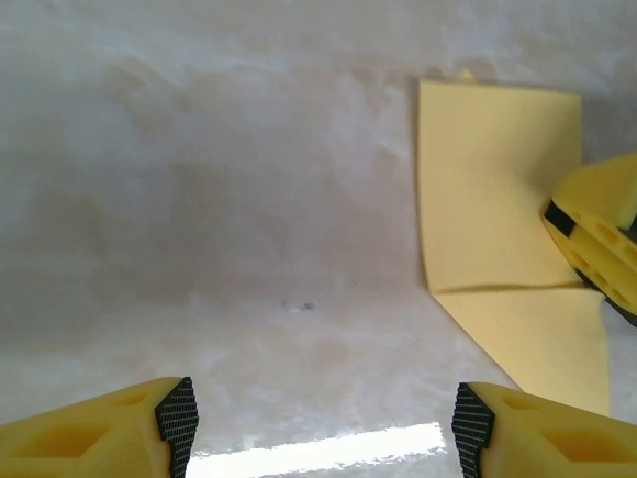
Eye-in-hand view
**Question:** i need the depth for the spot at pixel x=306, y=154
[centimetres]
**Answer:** Roughly 17.9 cm from the viewpoint.

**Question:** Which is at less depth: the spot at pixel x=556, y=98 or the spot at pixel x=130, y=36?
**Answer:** The spot at pixel x=130, y=36, by the look of it.

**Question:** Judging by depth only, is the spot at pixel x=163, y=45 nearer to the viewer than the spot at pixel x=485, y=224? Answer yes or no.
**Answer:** Yes.

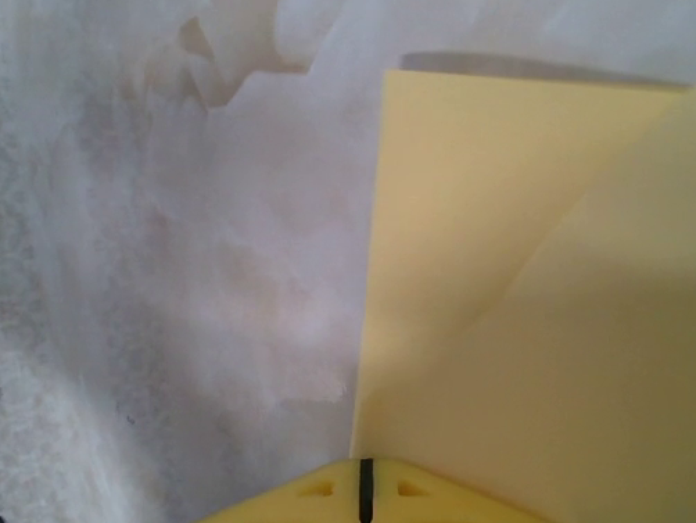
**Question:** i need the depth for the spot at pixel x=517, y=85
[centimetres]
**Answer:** Roughly 6.7 cm from the viewpoint.

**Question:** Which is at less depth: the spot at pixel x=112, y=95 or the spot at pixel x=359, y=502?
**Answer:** The spot at pixel x=359, y=502, by the look of it.

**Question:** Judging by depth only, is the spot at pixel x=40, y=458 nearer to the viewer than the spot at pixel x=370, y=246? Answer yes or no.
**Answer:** No.

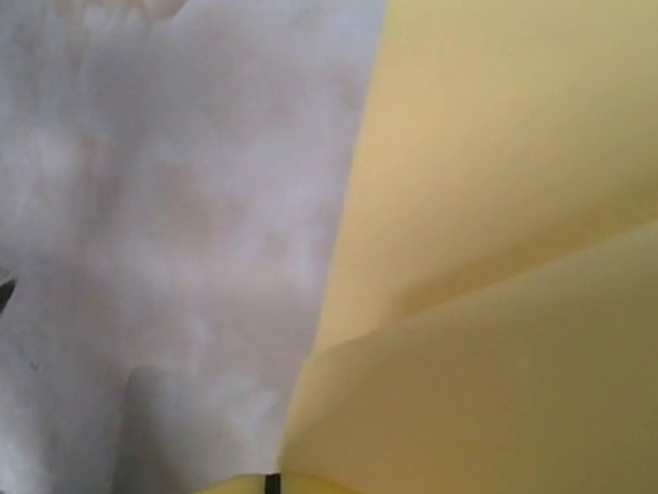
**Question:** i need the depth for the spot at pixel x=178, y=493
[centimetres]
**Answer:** Roughly 14.0 cm from the viewpoint.

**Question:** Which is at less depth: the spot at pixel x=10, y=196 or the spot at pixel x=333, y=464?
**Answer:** The spot at pixel x=333, y=464, by the look of it.

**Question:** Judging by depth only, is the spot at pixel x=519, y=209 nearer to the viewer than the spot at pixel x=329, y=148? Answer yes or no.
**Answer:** Yes.

